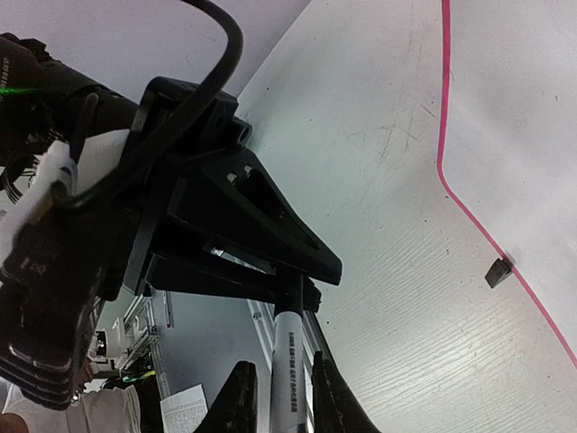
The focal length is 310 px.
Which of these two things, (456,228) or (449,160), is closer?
(449,160)

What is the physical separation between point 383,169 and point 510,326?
0.216m

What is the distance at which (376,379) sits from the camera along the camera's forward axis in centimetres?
29.8

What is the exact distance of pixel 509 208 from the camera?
0.178 meters

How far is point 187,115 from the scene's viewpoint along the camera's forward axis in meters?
0.069

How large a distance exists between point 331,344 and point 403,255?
5.53 inches

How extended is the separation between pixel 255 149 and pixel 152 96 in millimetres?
455

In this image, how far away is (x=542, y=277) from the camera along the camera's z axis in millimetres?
166

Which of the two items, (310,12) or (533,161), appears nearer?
(533,161)

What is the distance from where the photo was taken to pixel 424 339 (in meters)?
0.269

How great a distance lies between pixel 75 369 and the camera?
0.047 metres

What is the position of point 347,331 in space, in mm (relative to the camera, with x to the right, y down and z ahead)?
(77, 133, 341)

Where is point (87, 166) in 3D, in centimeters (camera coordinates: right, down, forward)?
(-6.3, -1.7, 8.7)

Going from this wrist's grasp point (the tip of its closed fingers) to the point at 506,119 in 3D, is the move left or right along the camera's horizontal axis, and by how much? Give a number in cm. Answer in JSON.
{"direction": "right", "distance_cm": 13.0}

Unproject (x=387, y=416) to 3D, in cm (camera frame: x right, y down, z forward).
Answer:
(11.4, 21.5, 27.6)

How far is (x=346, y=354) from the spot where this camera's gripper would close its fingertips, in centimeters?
27.3

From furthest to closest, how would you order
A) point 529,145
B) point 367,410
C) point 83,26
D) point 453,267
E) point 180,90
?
point 83,26 → point 367,410 → point 453,267 → point 529,145 → point 180,90

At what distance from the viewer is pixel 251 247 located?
0.390ft

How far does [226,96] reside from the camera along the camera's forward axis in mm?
136

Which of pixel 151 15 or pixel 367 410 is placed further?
pixel 151 15

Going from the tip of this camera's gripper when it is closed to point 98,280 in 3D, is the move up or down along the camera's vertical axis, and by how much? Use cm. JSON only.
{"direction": "up", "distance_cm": 3.8}

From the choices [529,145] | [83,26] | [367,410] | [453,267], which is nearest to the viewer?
[529,145]

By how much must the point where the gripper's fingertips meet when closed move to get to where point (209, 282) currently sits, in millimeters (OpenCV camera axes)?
(-32, -24, 32)

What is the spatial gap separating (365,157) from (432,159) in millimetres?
89

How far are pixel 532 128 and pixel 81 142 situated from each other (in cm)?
20.6

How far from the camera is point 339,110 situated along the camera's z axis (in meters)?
0.408

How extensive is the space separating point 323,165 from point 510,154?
27.6 centimetres
